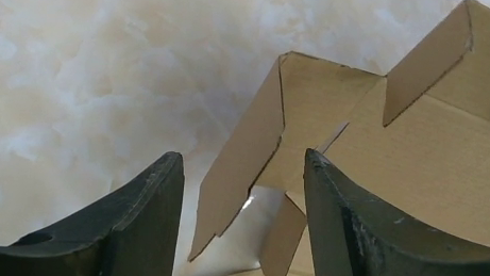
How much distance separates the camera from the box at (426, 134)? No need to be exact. About 8 inches
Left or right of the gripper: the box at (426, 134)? Right
